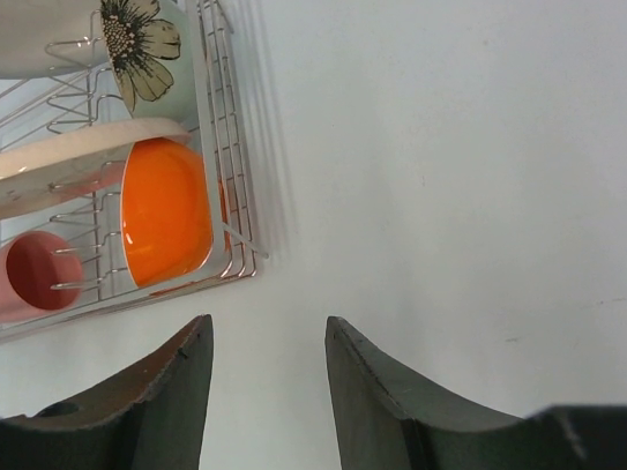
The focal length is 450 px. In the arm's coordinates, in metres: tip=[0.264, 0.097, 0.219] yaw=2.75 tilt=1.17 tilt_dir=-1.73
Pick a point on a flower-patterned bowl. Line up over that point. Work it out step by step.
Flower-patterned bowl: at (146, 47)
Going straight down, the gripper lands at: (403, 352)
Gap right in the image ≈ -0.132 m
Gap up in the image ≈ 0.205 m
Image right, in the arm's axes = (cos(yaw), sin(yaw)) = (cos(2.75), sin(2.75)) = (-0.924, 0.382)
Image up, in the arm's axes = (-sin(yaw), cos(yaw)) = (-0.382, -0.924)
Move = gap right × image right + gap up × image up = -0.132 × (-0.924, 0.382) + 0.205 × (-0.382, -0.924) = (0.044, -0.240) m
New position = tip + move = (0.264, 0.097) + (0.044, -0.240) = (0.308, -0.143) m
Length of the move = √(0.044² + (-0.240)²) = 0.244 m
Lined up before moving (within 0.02 m)? 0.244 ≥ 0.02, so no
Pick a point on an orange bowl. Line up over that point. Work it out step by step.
Orange bowl: at (165, 208)
Going straight down, the gripper lands at: (403, 352)
Gap right in the image ≈ -0.112 m
Gap up in the image ≈ 0.086 m
Image right, in the arm's axes = (cos(yaw), sin(yaw)) = (cos(2.75), sin(2.75)) = (-0.924, 0.382)
Image up, in the arm's axes = (-sin(yaw), cos(yaw)) = (-0.382, -0.924)
Move = gap right × image right + gap up × image up = -0.112 × (-0.924, 0.382) + 0.086 × (-0.382, -0.924) = (0.071, -0.122) m
New position = tip + move = (0.264, 0.097) + (0.071, -0.122) = (0.335, -0.025) m
Length of the move = √(0.071² + (-0.122)²) = 0.141 m
Lined up before moving (within 0.02 m)? 0.141 ≥ 0.02, so no
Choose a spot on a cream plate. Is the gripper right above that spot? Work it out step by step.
Cream plate: at (37, 169)
Going straight down, the gripper lands at: (403, 352)
Gap right in the image ≈ -0.151 m
Gap up in the image ≈ 0.096 m
Image right, in the arm's axes = (cos(yaw), sin(yaw)) = (cos(2.75), sin(2.75)) = (-0.924, 0.382)
Image up, in the arm's axes = (-sin(yaw), cos(yaw)) = (-0.382, -0.924)
Move = gap right × image right + gap up × image up = -0.151 × (-0.924, 0.382) + 0.096 × (-0.382, -0.924) = (0.103, -0.146) m
New position = tip + move = (0.264, 0.097) + (0.103, -0.146) = (0.367, -0.049) m
Length of the move = √(0.103² + (-0.146)²) = 0.179 m
Lined up (within 0.02 m)? 0.179 ≥ 0.02, so no
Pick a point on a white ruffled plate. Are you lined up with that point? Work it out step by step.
White ruffled plate: at (2, 30)
Going straight down, the gripper lands at: (403, 352)
Gap right in the image ≈ -0.268 m
Gap up in the image ≈ 0.257 m
Image right, in the arm's axes = (cos(yaw), sin(yaw)) = (cos(2.75), sin(2.75)) = (-0.924, 0.382)
Image up, in the arm's axes = (-sin(yaw), cos(yaw)) = (-0.382, -0.924)
Move = gap right × image right + gap up × image up = -0.268 × (-0.924, 0.382) + 0.257 × (-0.382, -0.924) = (0.149, -0.340) m
New position = tip + move = (0.264, 0.097) + (0.149, -0.340) = (0.413, -0.243) m
Length of the move = √(0.149² + (-0.340)²) = 0.371 m
Lined up (within 0.02 m)? 0.371 ≥ 0.02, so no
